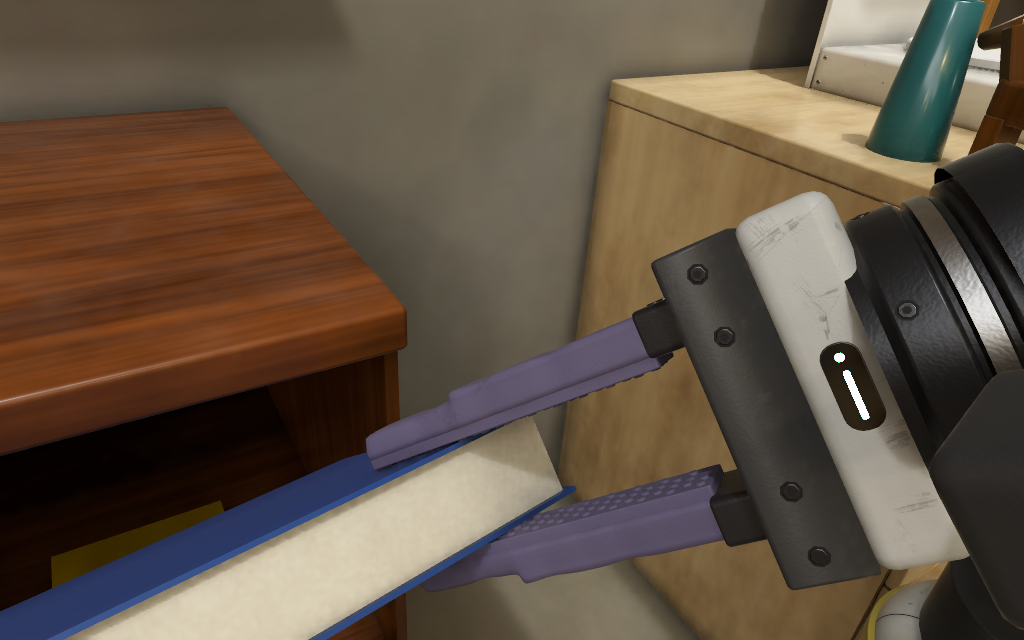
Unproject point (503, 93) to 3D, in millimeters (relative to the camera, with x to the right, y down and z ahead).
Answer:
(-11, -304, 889)

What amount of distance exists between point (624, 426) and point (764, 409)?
1013 millimetres

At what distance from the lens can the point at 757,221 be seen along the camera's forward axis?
14.2 cm

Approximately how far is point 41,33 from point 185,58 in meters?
0.120

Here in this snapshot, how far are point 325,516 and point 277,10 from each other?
0.678 metres

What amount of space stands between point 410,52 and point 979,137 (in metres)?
0.616

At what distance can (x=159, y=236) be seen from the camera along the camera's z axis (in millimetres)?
435

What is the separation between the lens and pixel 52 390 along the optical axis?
0.976 ft

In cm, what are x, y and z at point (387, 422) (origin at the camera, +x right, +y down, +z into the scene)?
(-8.2, 6.8, 43.8)

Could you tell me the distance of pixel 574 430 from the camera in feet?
4.206

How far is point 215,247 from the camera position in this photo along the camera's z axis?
1.398ft

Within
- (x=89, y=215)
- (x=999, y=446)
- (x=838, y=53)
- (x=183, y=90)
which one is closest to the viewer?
(x=999, y=446)

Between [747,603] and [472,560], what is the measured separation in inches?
36.21

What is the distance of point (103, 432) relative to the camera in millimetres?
810

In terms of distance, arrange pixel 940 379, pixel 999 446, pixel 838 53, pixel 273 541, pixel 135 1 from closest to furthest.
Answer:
1. pixel 999 446
2. pixel 940 379
3. pixel 273 541
4. pixel 135 1
5. pixel 838 53

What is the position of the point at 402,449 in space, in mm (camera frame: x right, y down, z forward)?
(-34, 40, 205)

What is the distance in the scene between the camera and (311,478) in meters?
0.335

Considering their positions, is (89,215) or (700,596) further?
(700,596)

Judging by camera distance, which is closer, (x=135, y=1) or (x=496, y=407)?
(x=496, y=407)

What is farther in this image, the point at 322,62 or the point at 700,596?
the point at 700,596

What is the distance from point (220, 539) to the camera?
0.204m

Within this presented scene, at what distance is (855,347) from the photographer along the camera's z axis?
135 mm

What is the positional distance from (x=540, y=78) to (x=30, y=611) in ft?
2.718
